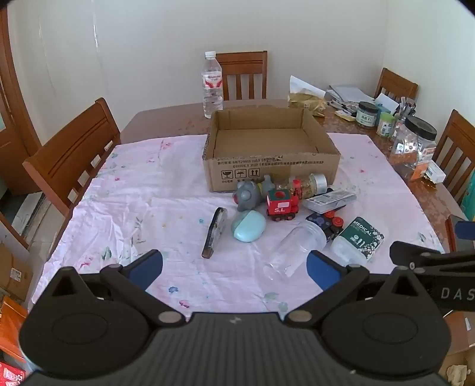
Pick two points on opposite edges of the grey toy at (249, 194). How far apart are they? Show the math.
Physical size ≈ 7.4 cm
Edge pixels: (233, 199), (275, 187)
Size in pixels = √((275 - 233)² + (199 - 187)²) = 44 px
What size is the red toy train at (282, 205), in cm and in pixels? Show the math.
Physical size ≈ 5.0 cm
Edge pixels: (282, 189), (282, 219)
Size in pixels = 219 - 189 = 30 px
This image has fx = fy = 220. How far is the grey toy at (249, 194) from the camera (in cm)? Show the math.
Distance = focal length · physical size / size in pixels = 220 · 7.4 / 44 = 37.0 cm
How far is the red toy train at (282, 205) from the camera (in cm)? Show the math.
Distance = focal length · physical size / size in pixels = 220 · 5.0 / 30 = 36.7 cm
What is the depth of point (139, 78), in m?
1.245
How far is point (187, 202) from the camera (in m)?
0.406
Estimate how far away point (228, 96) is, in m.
1.340
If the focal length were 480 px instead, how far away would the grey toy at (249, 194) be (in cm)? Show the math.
Distance = focal length · physical size / size in pixels = 480 · 7.4 / 44 = 80.7 cm
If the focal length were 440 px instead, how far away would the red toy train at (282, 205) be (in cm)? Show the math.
Distance = focal length · physical size / size in pixels = 440 · 5.0 / 30 = 73.3 cm
